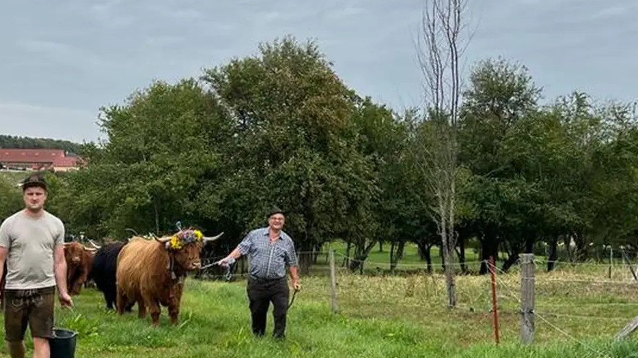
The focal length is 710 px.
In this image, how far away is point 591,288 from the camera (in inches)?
754

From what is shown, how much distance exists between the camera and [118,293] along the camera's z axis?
36.1 ft

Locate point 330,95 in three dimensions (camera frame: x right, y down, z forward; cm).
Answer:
(50, -380, 3270)

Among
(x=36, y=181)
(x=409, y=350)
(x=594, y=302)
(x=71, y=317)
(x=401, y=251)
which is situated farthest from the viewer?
(x=401, y=251)

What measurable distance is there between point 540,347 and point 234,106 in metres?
28.8

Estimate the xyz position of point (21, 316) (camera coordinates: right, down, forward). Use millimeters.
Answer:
(-2523, 1173, 5768)

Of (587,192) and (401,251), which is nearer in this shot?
(587,192)

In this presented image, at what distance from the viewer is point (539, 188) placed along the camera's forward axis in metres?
35.6

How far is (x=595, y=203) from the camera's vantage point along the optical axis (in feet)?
119

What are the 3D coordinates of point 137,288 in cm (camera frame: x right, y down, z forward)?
(-271, 165, 1037)

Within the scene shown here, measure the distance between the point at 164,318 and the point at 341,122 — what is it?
22871mm

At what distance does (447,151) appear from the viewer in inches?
635

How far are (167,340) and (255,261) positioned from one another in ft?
4.85

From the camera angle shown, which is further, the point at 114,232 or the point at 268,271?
the point at 114,232

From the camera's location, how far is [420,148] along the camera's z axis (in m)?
18.7

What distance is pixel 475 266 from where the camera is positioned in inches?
1732

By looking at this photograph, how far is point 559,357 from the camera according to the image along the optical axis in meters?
6.79

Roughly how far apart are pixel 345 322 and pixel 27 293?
6.33 m

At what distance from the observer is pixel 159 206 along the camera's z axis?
3369cm

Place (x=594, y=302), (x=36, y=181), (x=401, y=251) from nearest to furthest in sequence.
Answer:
(x=36, y=181) < (x=594, y=302) < (x=401, y=251)

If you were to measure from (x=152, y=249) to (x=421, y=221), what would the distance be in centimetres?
2792

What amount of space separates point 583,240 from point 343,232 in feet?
51.8

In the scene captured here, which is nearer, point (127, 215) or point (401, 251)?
point (127, 215)
